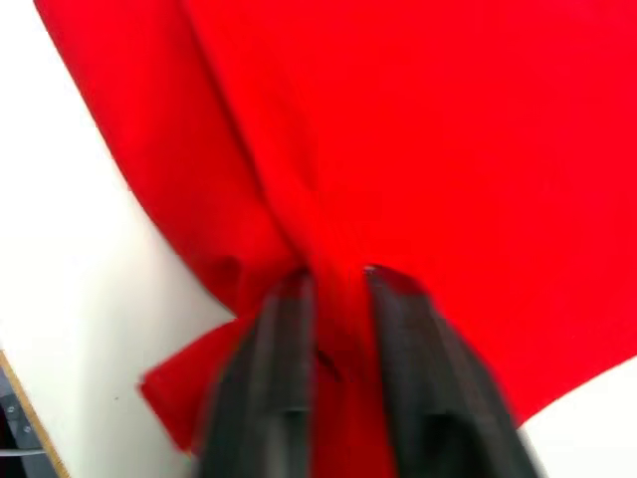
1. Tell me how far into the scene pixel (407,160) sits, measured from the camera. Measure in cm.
Its depth is about 11 centimeters.
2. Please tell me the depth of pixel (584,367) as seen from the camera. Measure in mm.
Roughly 100 millimeters.
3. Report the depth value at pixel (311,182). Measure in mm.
About 105 millimeters from the camera.
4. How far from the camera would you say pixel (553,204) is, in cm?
The camera is 11 centimeters from pixel (553,204).
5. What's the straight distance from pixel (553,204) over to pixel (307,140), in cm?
It comes to 7 centimeters.
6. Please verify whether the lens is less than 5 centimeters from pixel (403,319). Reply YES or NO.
NO
